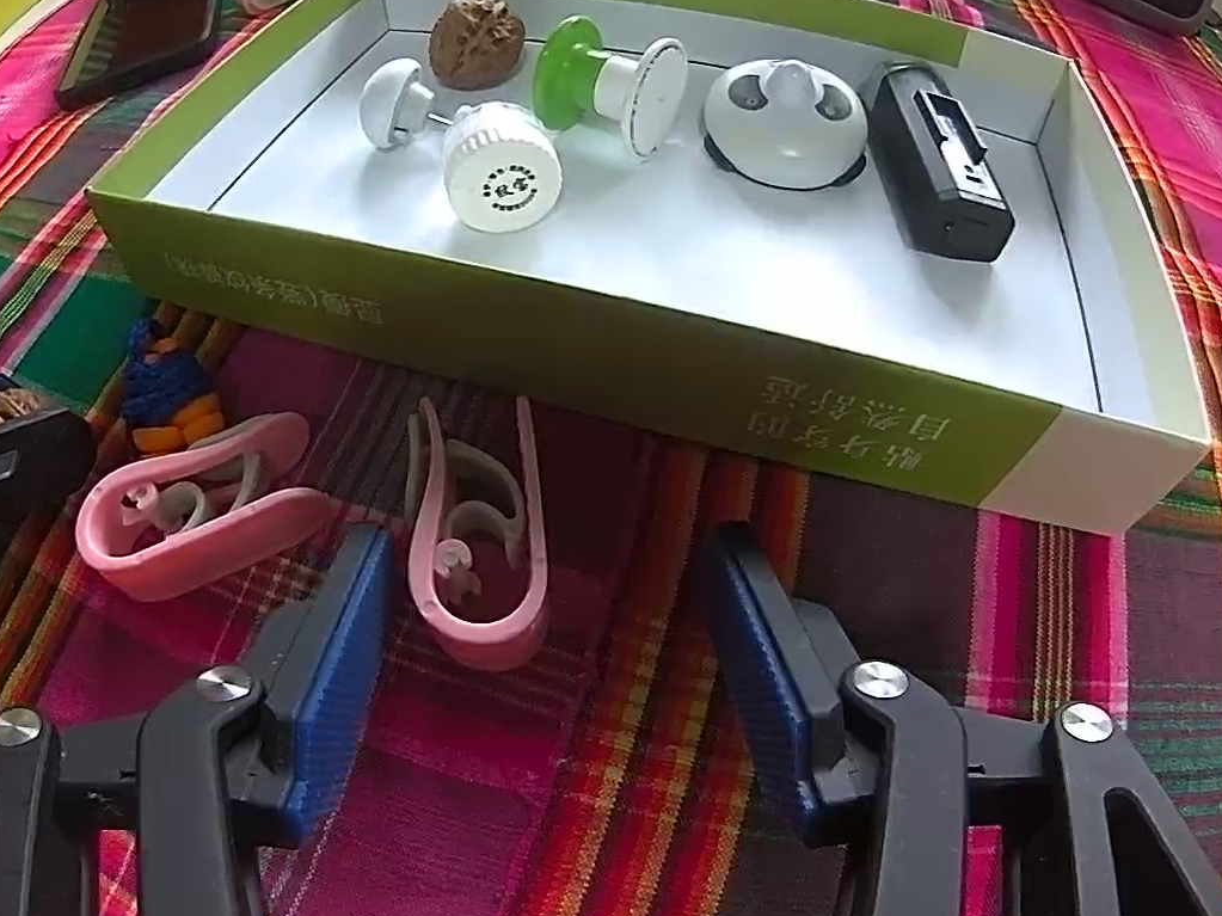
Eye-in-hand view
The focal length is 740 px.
Query: Swinging the camera right or left would put the pink clip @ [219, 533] farther from the centre of view. Which is it?
A: right
B: left
Result: A
Query: Trimming the picture strip by strip from its bottom, does the white cap @ [497, 155] survive longer than the pink clip?
A: no
B: yes
Result: B
Query: In standard image pixel coordinates, would the check x(the white cap @ [497, 155]) < x(the pink clip) pass?
A: no
B: yes
Result: A
Query: If the camera may only move in a straight line, which of the pink clip or the phone is the shorter trip to bump?
A: the pink clip
B: the phone
Result: A
Query: If something struck the phone on its left as seen in the photo, would the phone move toward the edge or the middle of the frame?
A: the middle
B: the edge
Result: A
Query: Which way would a fan aimed from the phone at the white cap @ [497, 155] push the air, right or left as seen by the camera?
A: left
B: right
Result: B
